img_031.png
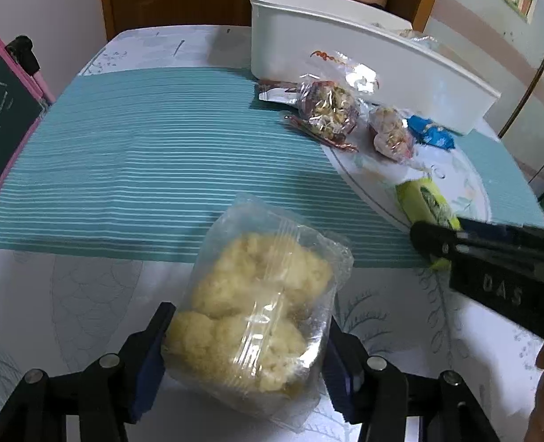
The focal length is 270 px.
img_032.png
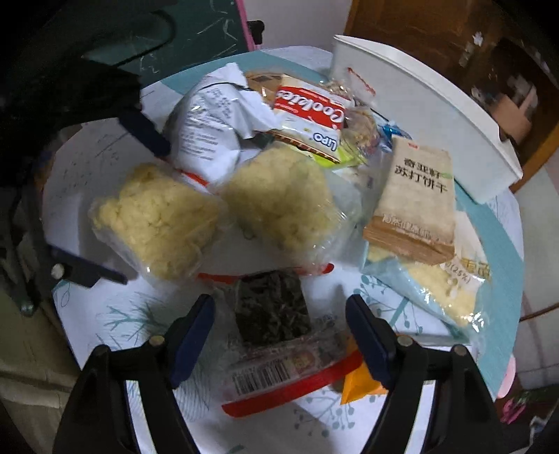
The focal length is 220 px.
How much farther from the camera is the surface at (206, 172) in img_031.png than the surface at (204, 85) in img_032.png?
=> 5.2 centimetres
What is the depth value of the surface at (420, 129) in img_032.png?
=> 20.3 centimetres
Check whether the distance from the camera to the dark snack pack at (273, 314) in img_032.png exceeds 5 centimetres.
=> yep
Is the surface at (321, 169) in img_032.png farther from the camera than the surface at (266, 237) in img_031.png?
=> yep
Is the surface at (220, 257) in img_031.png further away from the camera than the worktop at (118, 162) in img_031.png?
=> nope
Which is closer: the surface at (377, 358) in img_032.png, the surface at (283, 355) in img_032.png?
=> the surface at (377, 358) in img_032.png
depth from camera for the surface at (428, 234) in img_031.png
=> 14.9 centimetres
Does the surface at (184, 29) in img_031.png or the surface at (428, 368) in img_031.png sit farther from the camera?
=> the surface at (184, 29) in img_031.png
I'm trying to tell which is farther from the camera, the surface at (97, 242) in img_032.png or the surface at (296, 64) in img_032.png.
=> the surface at (296, 64) in img_032.png
